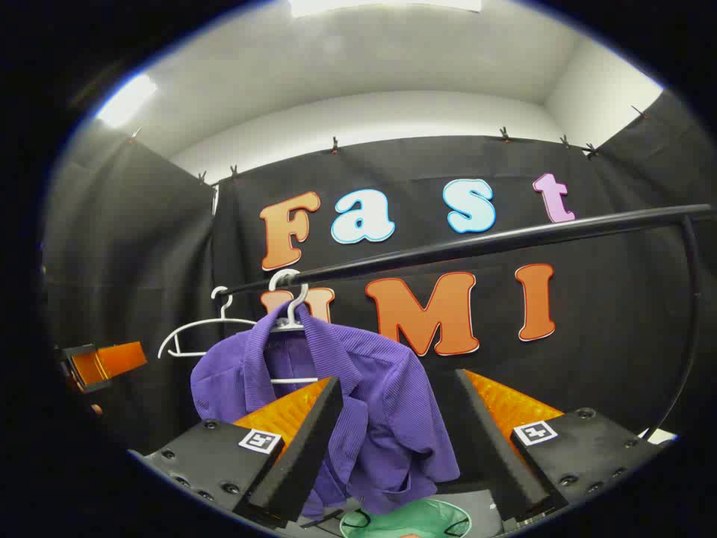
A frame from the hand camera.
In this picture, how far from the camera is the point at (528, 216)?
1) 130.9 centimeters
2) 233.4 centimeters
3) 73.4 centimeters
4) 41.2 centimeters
3) 73.4 centimeters
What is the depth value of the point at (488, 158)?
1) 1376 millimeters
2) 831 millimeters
2) 831 millimeters
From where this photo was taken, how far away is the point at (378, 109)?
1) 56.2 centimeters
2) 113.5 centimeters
2) 113.5 centimeters
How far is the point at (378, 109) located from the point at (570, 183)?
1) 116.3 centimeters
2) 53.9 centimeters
1) 116.3 centimeters
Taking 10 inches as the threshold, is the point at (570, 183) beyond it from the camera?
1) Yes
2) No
1) Yes
